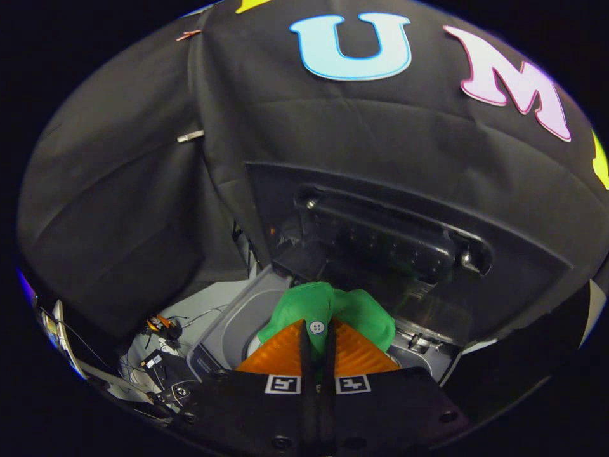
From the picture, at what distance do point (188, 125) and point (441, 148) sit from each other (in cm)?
86.3

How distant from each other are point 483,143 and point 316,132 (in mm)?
439

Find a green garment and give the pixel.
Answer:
[354,314]

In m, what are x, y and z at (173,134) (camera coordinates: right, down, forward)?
(-0.519, -0.424, 0.608)

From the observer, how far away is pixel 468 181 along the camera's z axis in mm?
383

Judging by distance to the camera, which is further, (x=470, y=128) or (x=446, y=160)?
(x=446, y=160)

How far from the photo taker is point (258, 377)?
2.54 inches

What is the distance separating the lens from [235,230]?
1028mm

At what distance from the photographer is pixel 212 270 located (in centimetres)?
111.1

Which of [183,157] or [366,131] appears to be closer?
[366,131]

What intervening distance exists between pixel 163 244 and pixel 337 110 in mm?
931

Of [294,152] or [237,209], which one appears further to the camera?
[237,209]

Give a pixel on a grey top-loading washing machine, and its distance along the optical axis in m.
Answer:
(228,331), 0.288 m

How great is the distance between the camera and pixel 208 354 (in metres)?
0.250

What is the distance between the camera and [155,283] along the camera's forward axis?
850 mm

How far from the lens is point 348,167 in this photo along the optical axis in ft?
1.811

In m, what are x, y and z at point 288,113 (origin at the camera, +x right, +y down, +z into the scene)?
(-0.052, -0.383, 0.518)

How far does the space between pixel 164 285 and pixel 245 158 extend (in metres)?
0.856

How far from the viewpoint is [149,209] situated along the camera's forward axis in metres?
0.685
